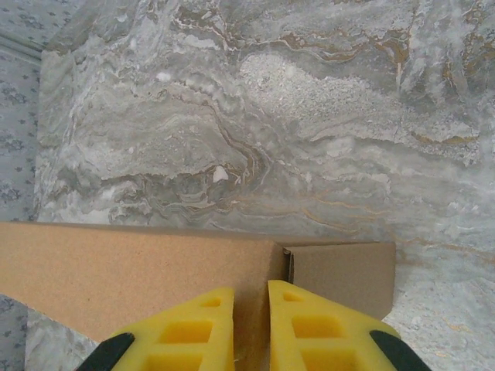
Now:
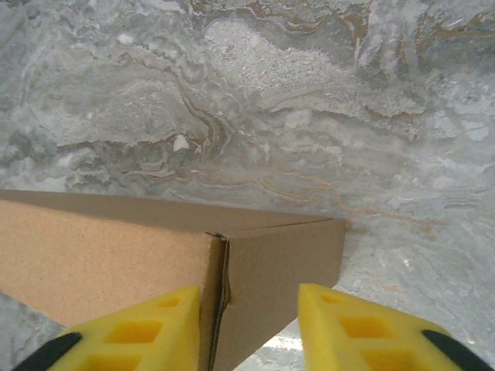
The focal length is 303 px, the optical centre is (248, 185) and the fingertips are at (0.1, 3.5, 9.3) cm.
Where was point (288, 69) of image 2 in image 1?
[326, 98]
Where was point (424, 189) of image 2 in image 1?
[486, 218]
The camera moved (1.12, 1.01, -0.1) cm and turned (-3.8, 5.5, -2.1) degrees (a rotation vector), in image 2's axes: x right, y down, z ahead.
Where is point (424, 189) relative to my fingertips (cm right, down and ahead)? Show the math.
Same point in image 1: (486, 218)
Lens distortion: small, but the shift is too small to rely on once the turn is undone
Estimated depth: about 20.7 cm
Right of the camera = (x - centre x) * depth / focal length = (424 - 248) * 20.7 / 303 = 12.0 cm
Down from the camera = (y - centre y) * depth / focal length = (189 - 185) * 20.7 / 303 = 0.3 cm
Offset = (right, down, depth) - fingertips = (12.0, 0.3, 20.7) - (0.1, 3.5, 9.3) = (11.9, -3.2, 11.4) cm
Between the fingers? no
